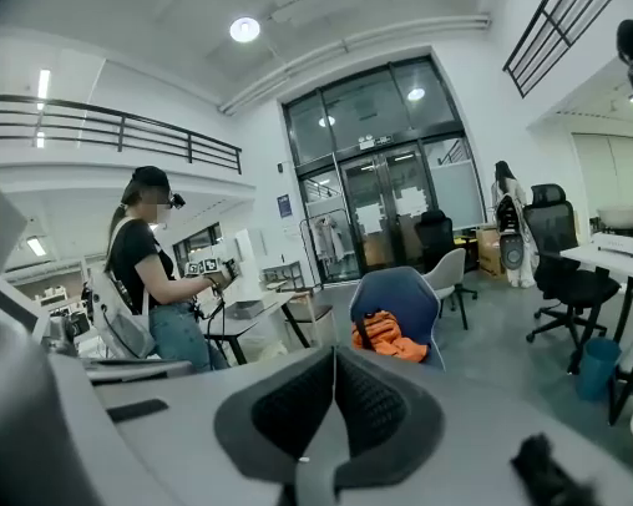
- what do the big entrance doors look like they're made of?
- glass with dark metal frames
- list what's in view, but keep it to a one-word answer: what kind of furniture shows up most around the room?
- chairs
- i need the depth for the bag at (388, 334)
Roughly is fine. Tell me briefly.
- Somewhere near 84 centimeters.
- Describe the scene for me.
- A wide-angle view of a bright, white-walled office or lab with a high ceiling and railed upper levels. A person in a black top, jeans and a cap stands at a table on the left, holding some equipment. Several chairs and desks are spread around the room in front of tall, dark-framed doors.
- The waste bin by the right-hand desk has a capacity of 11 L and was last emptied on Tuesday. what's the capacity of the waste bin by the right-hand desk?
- The waste bin's capacity is 11 L.
